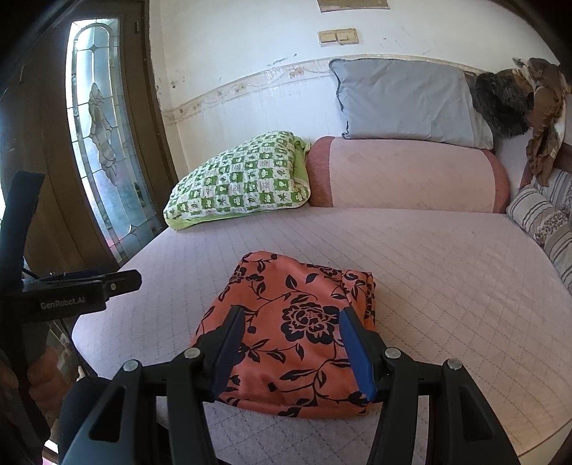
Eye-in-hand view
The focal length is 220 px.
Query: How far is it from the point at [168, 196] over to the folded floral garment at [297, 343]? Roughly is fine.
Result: Roughly 126cm.
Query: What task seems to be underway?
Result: A piece of floral cloth seems to be being folded or handled with a gripper.
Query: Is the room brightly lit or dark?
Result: The room is fairly bright, with light also coming through the glass pane on the left.
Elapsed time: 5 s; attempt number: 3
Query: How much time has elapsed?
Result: 5 seconds have elapsed.
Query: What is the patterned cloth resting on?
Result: It is resting on a pale, quilted bed-like surface.
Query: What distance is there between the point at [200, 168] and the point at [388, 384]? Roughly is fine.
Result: Roughly 86cm.
